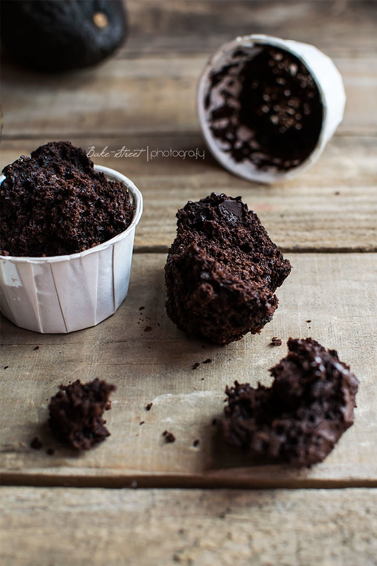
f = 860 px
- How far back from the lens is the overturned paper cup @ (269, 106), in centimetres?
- It's about 40.6 centimetres away.
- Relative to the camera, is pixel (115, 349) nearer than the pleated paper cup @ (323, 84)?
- yes
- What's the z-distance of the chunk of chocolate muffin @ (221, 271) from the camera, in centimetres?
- 29.0 centimetres.
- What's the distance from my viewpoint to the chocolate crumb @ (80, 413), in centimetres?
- Maybe 27.9 centimetres.
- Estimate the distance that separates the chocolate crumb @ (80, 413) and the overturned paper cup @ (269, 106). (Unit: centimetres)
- I'd say 19.3 centimetres.
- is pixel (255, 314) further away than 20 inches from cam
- no
